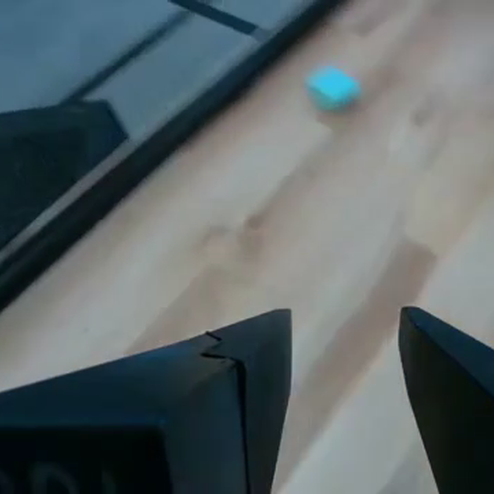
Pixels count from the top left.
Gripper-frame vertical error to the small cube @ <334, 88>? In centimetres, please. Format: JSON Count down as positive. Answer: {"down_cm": -5.7}
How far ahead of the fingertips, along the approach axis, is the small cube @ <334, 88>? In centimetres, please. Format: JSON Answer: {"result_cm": 29.3}
